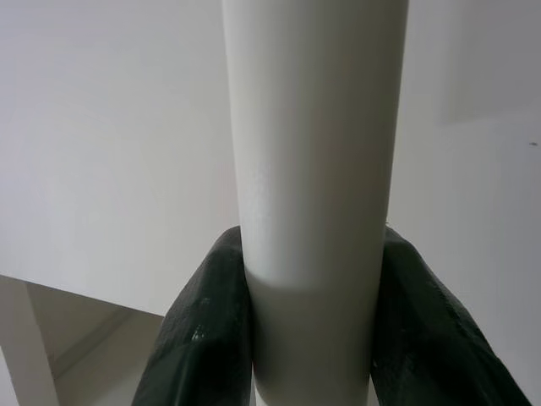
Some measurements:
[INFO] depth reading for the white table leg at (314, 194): 59 millimeters.
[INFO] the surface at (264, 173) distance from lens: 62 millimeters.
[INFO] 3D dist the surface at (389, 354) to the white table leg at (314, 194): 34 millimeters.
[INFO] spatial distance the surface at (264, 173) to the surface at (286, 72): 17 millimeters.
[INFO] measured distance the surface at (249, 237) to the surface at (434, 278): 37 millimeters.
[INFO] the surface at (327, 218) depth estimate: 60 millimeters.
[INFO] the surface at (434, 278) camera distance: 67 millimeters.
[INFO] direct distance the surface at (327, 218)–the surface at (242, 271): 21 millimeters.
